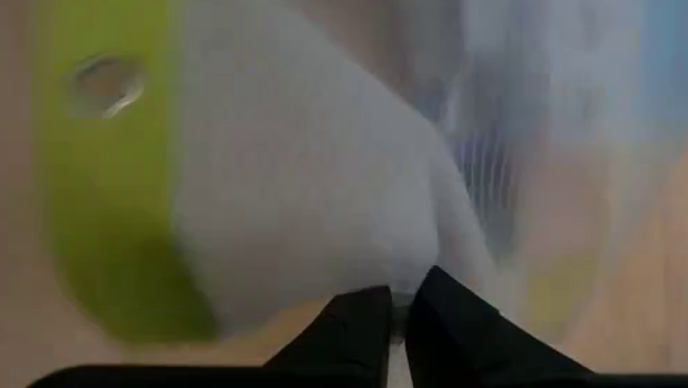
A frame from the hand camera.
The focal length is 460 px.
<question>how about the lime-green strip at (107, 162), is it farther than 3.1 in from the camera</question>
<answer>Yep</answer>
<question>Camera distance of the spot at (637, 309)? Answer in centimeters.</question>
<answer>25.0 cm</answer>
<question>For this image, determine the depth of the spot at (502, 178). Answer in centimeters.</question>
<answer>20.1 cm</answer>
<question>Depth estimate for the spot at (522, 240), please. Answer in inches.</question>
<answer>8.2 in</answer>
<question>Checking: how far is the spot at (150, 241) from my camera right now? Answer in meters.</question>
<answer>0.149 m</answer>
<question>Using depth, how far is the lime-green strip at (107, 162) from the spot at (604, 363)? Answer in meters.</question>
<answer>0.258 m</answer>
